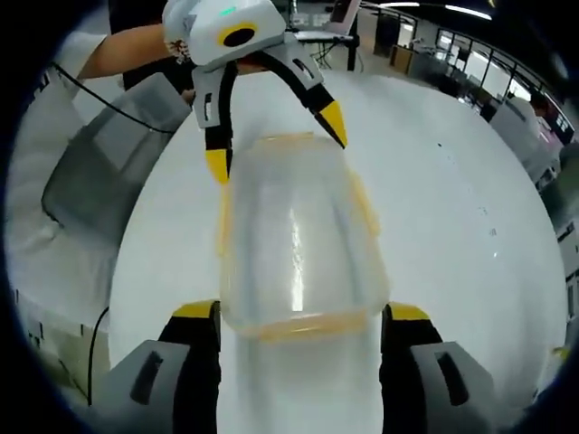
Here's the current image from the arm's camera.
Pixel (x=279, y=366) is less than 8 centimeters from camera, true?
No.

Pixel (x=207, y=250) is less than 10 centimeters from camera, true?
No.

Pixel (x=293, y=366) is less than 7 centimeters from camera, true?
No.

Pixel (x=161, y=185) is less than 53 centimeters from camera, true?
Yes.

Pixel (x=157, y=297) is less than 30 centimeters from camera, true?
Yes.

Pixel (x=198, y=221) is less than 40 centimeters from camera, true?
Yes.

